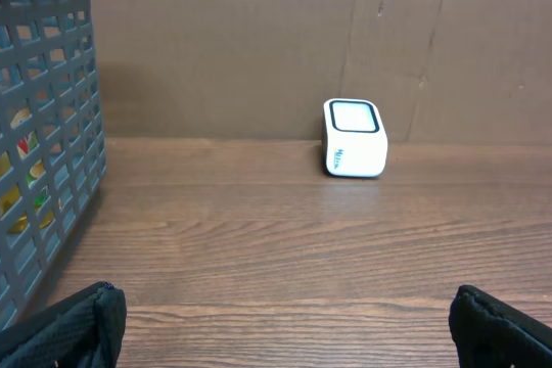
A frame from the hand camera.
<question>How far forward is the grey lattice basket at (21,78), measured from the fingertips along where the gripper points? No need to be exact.</question>
<answer>15 cm</answer>
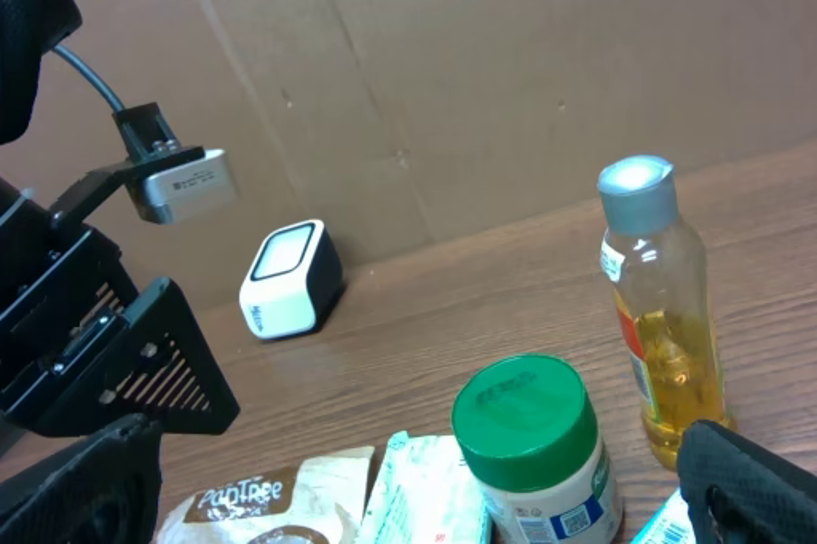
<question>How far forward is the barcode at (573,519), measured from the fingertips along where the gripper points? No need to be exact.</question>
<answer>9 cm</answer>
